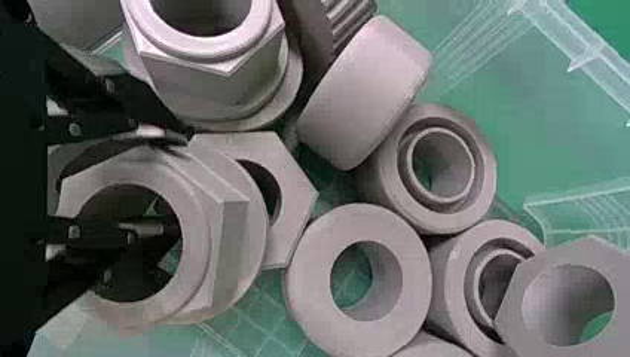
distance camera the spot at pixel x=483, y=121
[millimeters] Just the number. 245
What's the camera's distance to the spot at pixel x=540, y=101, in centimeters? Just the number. 20.5
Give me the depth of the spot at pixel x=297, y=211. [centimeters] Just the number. 20.1
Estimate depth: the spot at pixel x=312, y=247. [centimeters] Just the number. 19.9
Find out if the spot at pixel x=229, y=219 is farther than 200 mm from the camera nope
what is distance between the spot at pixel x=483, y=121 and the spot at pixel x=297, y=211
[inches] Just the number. 6.3
